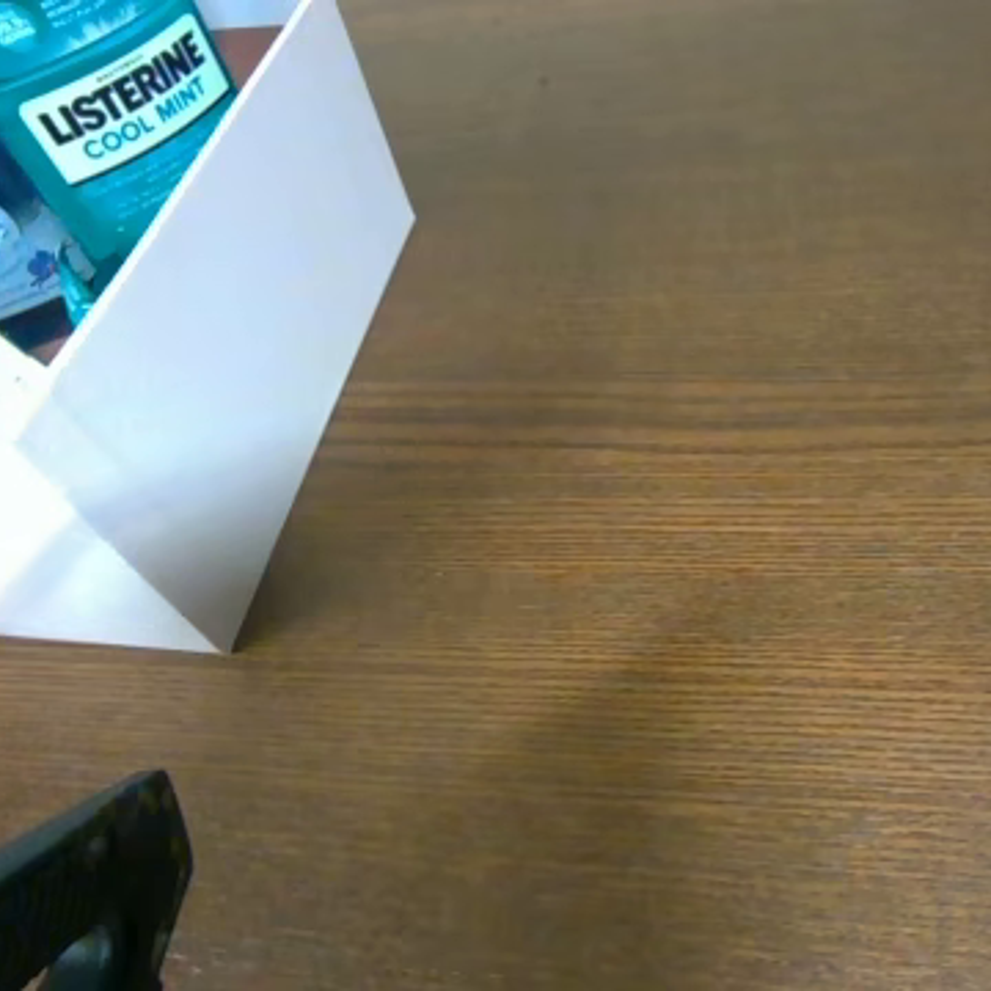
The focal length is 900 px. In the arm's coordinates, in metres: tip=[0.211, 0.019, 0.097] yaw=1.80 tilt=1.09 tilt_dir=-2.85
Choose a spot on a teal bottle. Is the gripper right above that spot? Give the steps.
Teal bottle: at (92, 78)
Where the gripper would land: (682, 988)
Error right in the image ≈ -0.147 m
Error up in the image ≈ 0.209 m
Image right, in the arm's axes = (cos(yaw), sin(yaw)) = (cos(1.80), sin(1.80)) = (-0.227, 0.974)
Image up, in the arm's axes = (-sin(yaw), cos(yaw)) = (-0.974, -0.227)
Move = error right × image right + error up × image up = -0.147 × (-0.227, 0.974) + 0.209 × (-0.974, -0.227) = (-0.170, -0.191) m
Target = tip + move = (0.211, 0.019) + (-0.170, -0.191) = (0.041, -0.172) m
Length of the move = √((-0.170)² + (-0.191)²) = 0.256 m
Lined up (within 0.02 m)? 0.256 ≥ 0.02, so no
